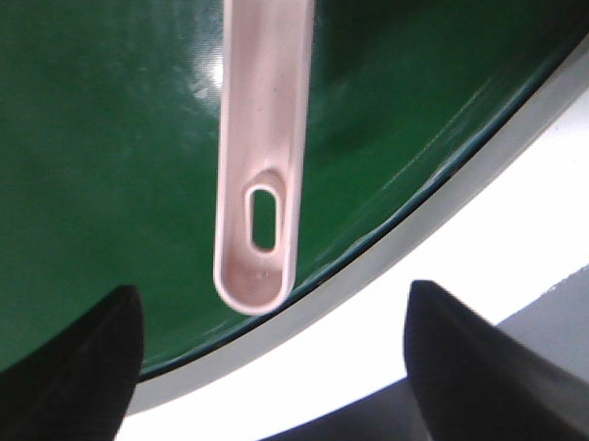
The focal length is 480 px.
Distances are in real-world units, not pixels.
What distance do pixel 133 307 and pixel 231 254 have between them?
0.258 feet

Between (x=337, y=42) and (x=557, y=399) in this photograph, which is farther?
(x=337, y=42)

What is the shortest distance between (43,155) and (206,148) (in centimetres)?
10.8

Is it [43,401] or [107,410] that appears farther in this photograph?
[107,410]

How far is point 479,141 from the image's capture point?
0.230 metres

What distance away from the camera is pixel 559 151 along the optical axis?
18.4 cm

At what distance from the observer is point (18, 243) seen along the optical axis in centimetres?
34.2

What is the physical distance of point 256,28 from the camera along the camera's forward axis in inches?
6.33

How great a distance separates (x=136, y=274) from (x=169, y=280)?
0.024 m

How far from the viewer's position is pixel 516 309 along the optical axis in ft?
0.760

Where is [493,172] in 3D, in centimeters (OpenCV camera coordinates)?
(8.0, -1.9, 20.0)

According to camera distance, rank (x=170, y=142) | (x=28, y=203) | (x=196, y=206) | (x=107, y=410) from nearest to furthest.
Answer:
(x=107, y=410) < (x=170, y=142) < (x=196, y=206) < (x=28, y=203)

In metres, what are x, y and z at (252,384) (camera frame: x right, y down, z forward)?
(-0.026, 0.101, 0.304)

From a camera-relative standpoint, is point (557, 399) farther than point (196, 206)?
No

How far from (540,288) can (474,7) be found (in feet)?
0.407

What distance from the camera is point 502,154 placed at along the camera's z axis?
201mm

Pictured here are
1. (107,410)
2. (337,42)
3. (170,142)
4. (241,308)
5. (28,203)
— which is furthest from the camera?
(28,203)

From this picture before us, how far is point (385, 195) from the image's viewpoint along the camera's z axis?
259mm

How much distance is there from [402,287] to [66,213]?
21.9 centimetres

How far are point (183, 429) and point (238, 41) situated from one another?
11.14 inches

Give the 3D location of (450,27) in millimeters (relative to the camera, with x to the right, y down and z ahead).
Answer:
(65, -81, 204)

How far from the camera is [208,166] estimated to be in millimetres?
271

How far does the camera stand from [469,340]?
0.092 m
